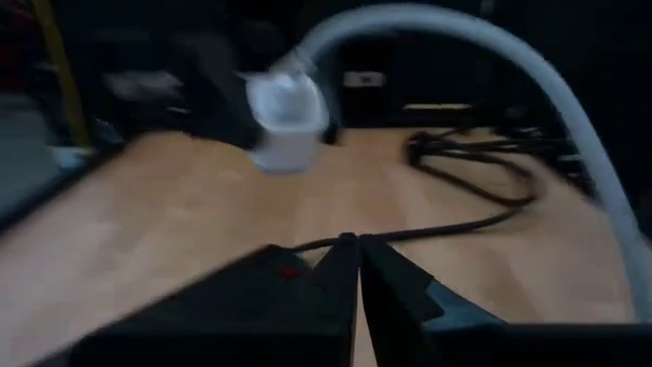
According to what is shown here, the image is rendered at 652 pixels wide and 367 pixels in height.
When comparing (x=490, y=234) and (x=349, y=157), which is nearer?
(x=490, y=234)

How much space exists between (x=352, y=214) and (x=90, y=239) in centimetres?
32.0

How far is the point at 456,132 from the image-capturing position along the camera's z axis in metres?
0.74

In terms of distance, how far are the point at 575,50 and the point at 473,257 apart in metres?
0.60

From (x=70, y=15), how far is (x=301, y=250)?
4.007 feet

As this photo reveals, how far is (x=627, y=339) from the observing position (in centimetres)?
3.4

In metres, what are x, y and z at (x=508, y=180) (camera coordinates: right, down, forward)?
(0.281, -0.005, 0.537)

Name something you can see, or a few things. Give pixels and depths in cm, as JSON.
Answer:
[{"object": "charger block", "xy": [283, 123], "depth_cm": 20.4}]

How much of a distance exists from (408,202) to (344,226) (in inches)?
4.16

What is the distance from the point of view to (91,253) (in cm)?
38.8

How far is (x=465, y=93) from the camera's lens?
828mm

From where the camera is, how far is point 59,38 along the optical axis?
1168 millimetres

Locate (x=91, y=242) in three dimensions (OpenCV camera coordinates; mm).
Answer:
(-278, 70, 406)

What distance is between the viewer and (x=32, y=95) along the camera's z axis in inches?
87.93

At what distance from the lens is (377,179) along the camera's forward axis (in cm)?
54.5

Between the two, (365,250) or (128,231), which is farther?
(128,231)

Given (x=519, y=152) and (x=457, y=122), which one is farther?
(x=457, y=122)

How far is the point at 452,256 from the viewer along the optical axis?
38.0 cm
